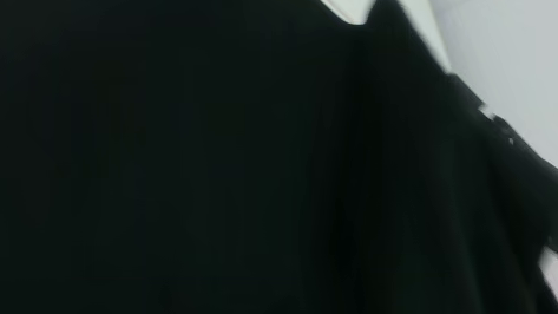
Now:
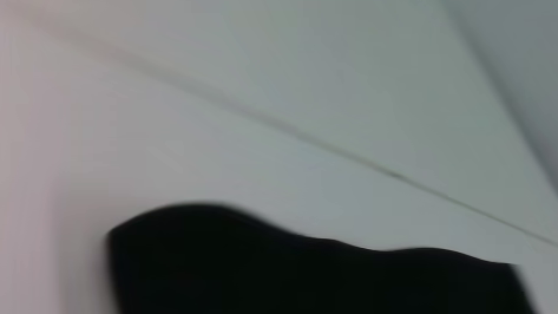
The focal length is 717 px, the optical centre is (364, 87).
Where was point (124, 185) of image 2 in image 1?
out of view
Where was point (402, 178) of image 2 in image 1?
out of view
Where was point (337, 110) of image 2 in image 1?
out of view
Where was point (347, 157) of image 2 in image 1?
out of view
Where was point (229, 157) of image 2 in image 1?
out of view
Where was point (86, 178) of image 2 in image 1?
out of view
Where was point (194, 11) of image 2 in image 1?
out of view
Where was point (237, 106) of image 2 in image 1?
out of view
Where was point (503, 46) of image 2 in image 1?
out of view
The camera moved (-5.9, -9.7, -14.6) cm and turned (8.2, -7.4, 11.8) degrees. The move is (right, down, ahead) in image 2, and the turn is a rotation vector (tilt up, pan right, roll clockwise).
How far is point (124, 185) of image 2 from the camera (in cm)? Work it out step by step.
Same point in image 1: out of view, so can't triangulate
Depth by eye: about 29.5 cm
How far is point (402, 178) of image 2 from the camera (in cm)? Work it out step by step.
Same point in image 1: out of view, so can't triangulate
Depth by eye: about 53.5 cm
